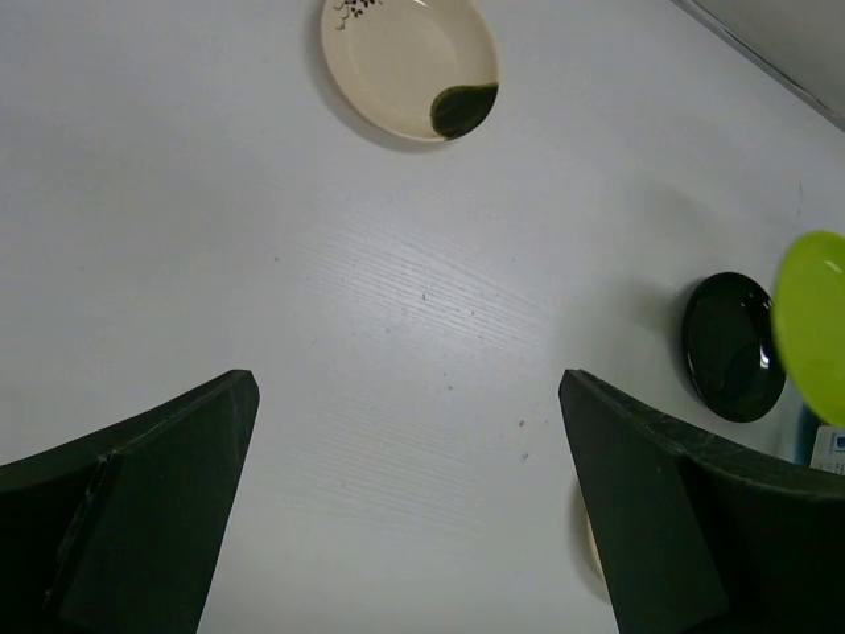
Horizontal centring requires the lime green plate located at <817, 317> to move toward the left.
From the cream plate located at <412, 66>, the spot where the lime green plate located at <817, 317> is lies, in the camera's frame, 30 cm to the right, 20 cm down and 3 cm back.
